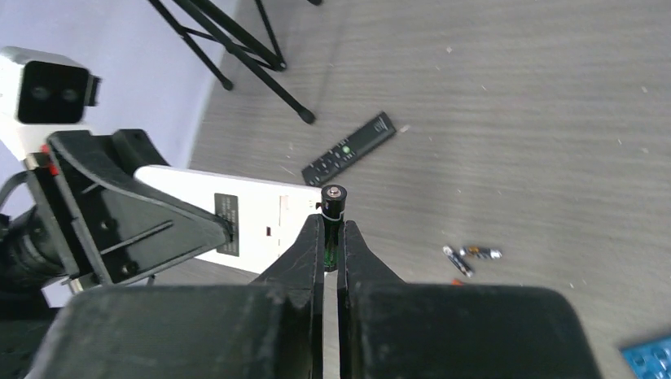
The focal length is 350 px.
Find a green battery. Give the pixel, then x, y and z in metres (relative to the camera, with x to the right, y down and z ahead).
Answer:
(333,205), at (-0.001, 0.006, 0.136)

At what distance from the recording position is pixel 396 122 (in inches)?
18.96

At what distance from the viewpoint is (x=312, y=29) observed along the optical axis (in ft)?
1.979

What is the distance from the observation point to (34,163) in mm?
209

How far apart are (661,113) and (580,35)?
120 mm

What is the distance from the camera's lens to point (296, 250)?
106 millimetres

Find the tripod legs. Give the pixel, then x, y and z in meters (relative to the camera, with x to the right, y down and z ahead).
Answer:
(259, 71), at (-0.104, -0.161, 0.483)

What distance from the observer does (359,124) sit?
512 millimetres

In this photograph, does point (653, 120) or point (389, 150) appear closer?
point (653, 120)

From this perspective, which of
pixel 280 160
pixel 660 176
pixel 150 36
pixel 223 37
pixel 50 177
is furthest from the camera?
pixel 150 36

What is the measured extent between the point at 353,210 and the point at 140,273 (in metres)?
0.307

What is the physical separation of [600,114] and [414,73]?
224 millimetres

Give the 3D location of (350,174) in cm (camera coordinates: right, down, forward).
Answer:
(2.2, -2.1, 50.1)

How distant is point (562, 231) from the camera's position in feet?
1.170

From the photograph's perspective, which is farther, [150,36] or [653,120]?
[150,36]

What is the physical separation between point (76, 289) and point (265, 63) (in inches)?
17.82

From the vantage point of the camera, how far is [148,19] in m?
0.660

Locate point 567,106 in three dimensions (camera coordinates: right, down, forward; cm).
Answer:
(25.5, -9.2, 37.9)

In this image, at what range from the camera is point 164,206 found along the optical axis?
0.203 m

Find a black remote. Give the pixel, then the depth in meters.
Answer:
(348, 148), 0.497 meters
